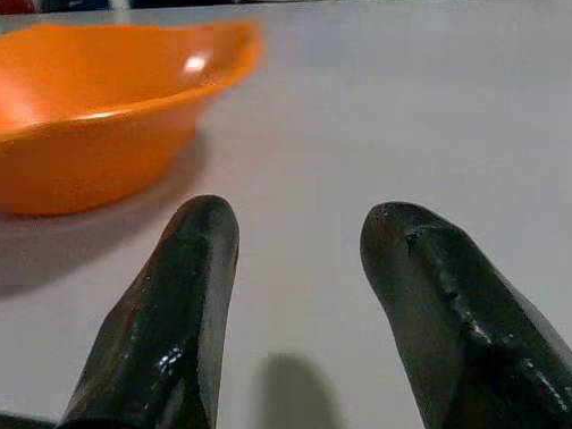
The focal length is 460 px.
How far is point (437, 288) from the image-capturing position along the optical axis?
2.75 inches

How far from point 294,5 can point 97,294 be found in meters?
0.72

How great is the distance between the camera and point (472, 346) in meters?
0.06

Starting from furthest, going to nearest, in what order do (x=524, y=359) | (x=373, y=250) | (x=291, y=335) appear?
(x=291, y=335) > (x=373, y=250) > (x=524, y=359)

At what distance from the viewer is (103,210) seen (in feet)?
0.72

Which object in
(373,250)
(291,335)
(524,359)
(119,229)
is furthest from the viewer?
(119,229)

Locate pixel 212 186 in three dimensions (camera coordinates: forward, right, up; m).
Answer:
(0.233, -0.037, 0.014)

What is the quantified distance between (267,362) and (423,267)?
0.08 meters

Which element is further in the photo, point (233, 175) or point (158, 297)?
point (233, 175)

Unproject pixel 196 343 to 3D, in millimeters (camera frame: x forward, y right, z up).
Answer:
(61, -12, -17)

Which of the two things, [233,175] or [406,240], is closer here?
[406,240]

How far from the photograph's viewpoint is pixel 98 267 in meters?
0.18

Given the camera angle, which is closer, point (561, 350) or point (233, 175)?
point (561, 350)

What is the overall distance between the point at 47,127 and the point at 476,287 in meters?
0.14

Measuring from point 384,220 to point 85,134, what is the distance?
0.376 feet

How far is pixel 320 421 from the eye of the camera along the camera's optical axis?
12.5 centimetres

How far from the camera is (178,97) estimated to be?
0.15 m

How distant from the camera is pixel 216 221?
0.09 metres

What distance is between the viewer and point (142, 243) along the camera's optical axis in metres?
0.20

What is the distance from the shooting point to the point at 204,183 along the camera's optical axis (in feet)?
0.77

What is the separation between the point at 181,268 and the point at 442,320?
3.9 cm

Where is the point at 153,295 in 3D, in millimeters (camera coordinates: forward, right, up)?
(64, -19, -11)
